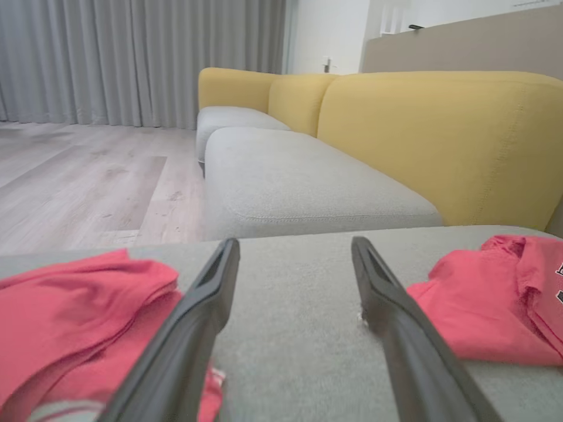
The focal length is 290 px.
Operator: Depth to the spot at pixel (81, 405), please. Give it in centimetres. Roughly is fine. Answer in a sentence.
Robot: The camera sees the spot at pixel (81, 405) at a depth of 14 cm.
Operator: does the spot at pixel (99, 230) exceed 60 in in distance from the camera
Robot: no
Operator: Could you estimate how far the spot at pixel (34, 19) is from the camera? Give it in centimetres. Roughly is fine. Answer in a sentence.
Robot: The camera sees the spot at pixel (34, 19) at a depth of 271 cm.
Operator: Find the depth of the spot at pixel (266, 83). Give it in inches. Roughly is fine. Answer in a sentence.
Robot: Measured from the camera, the spot at pixel (266, 83) is 103 in away.
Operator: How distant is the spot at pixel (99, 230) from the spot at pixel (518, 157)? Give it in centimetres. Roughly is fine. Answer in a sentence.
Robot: A straight line from the spot at pixel (518, 157) to the spot at pixel (99, 230) would be 135 cm long.
